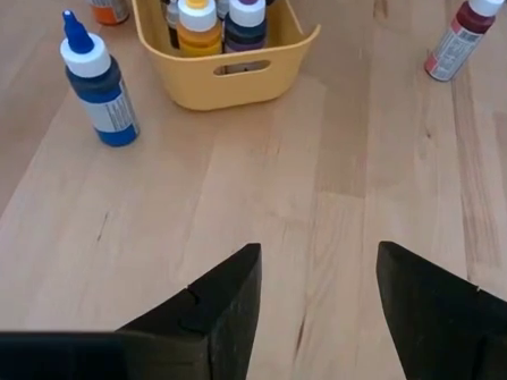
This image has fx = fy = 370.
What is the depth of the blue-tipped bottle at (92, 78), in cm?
24.9
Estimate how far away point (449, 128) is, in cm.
38.0
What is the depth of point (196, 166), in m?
0.319
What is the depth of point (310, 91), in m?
0.373
